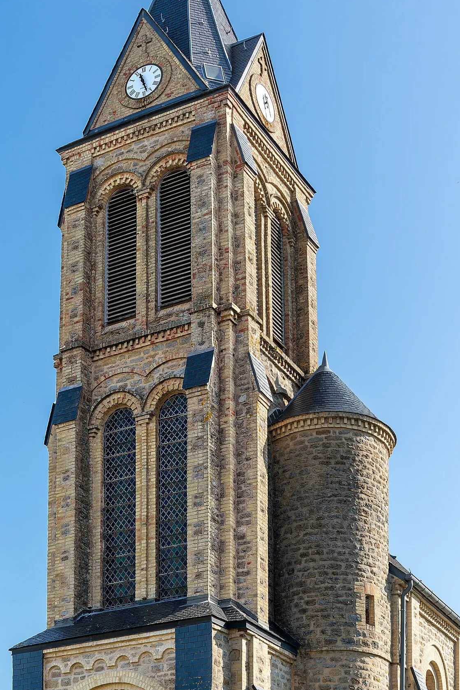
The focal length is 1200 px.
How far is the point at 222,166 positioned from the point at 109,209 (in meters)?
3.79

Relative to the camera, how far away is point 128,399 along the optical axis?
31.2 meters

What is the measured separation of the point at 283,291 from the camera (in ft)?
115

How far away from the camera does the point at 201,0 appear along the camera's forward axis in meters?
37.6

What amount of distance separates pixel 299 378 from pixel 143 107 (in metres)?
8.77

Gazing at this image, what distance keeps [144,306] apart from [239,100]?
6.23m

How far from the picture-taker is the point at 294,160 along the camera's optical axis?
122ft

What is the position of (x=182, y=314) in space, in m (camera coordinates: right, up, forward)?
(-1.22, 0.77, 31.35)

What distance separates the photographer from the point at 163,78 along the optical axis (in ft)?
113

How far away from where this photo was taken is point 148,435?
100 feet

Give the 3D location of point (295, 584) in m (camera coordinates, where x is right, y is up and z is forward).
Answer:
(1.61, -5.88, 29.13)

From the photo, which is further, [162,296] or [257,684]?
[162,296]

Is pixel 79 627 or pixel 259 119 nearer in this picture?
pixel 79 627

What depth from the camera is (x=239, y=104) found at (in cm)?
3329

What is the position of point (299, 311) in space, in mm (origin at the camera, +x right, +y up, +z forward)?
(2019, 962, 35210)

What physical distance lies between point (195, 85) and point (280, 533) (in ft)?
41.2

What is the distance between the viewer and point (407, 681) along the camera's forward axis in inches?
1194

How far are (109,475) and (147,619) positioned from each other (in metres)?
5.05

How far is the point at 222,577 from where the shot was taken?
28189 millimetres

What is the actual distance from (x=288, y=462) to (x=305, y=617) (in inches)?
155

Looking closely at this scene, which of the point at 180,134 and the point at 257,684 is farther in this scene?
the point at 180,134
